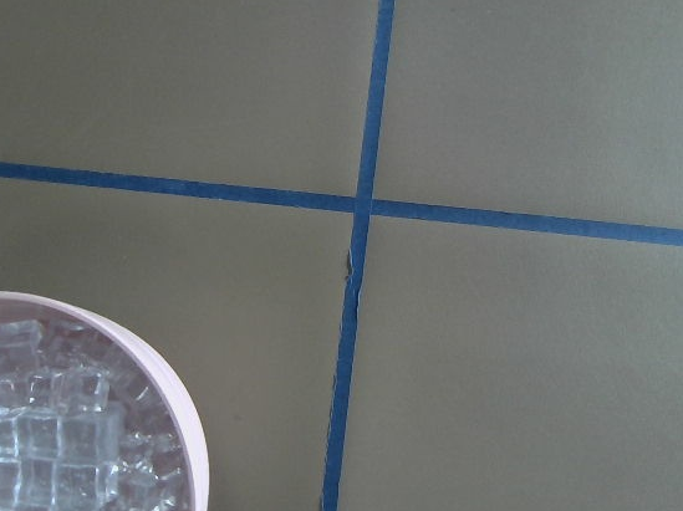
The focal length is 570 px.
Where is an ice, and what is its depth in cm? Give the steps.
Position in the image: (37, 423)
Endpoints: (39, 408), (39, 458)
Size in pixels = 458 - 408 = 50 px
Actual size ≈ 2.5 cm
Distance = focal length · actual size / size in pixels = 570 · 2.5 / 50 = 28.5 cm
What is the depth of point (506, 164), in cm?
36.3
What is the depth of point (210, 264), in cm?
36.9
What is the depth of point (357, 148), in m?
0.369
